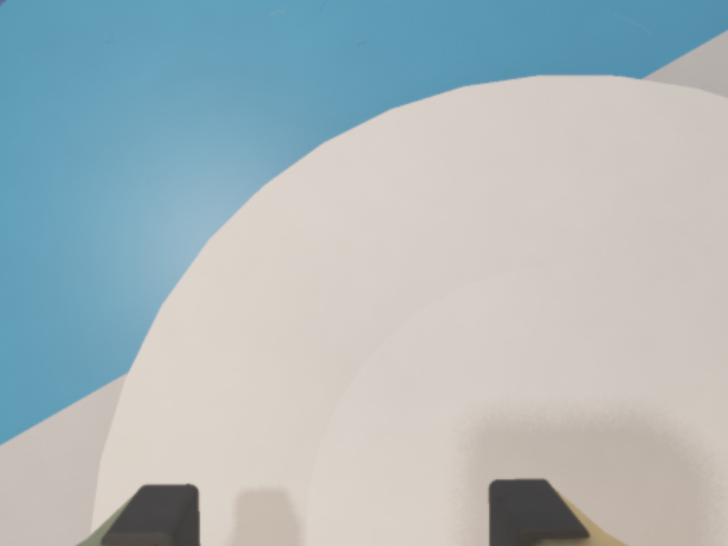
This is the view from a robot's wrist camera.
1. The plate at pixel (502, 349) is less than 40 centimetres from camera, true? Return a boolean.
True
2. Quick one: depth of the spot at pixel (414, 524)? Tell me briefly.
21.4 centimetres, roughly.
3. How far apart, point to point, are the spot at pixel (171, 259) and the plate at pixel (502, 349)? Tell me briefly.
Looks like 9.0 centimetres.
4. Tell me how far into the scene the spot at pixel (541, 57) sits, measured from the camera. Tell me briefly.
It's roughly 25.6 centimetres from the lens.
